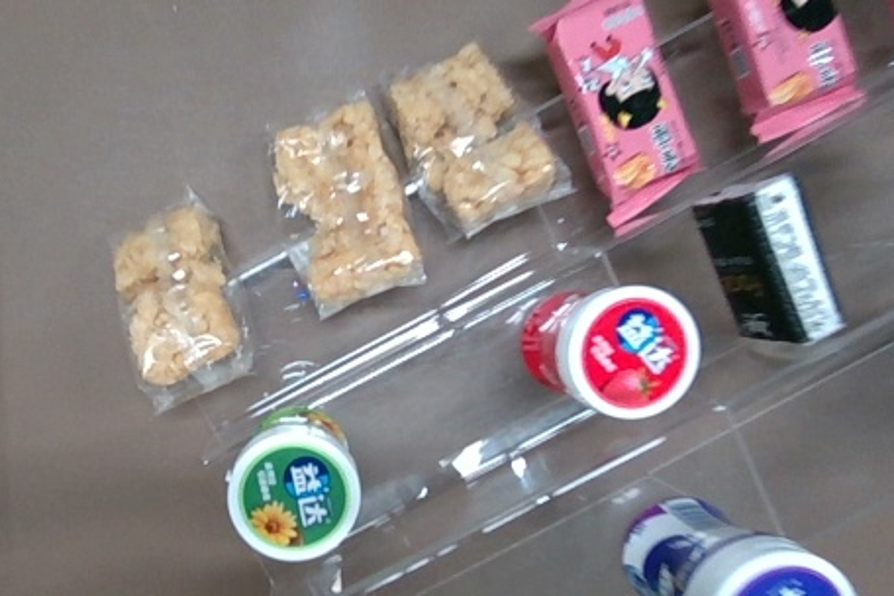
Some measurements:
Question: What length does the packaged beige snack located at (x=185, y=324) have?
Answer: ~0.11 m

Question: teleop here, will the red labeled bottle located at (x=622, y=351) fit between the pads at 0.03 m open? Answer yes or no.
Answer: No

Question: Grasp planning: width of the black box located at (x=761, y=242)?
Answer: ~0.04 m

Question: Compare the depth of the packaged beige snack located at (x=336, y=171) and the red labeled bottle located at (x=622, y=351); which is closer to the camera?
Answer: The red labeled bottle

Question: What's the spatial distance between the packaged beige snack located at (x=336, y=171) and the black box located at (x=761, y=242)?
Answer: ~0.22 m

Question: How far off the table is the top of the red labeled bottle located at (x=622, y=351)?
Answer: ~0.17 m

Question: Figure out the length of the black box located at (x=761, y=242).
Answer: ~0.08 m

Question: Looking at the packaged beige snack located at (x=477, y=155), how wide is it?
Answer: ~0.07 m

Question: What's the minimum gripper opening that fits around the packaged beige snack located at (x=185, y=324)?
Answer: ~0.07 m

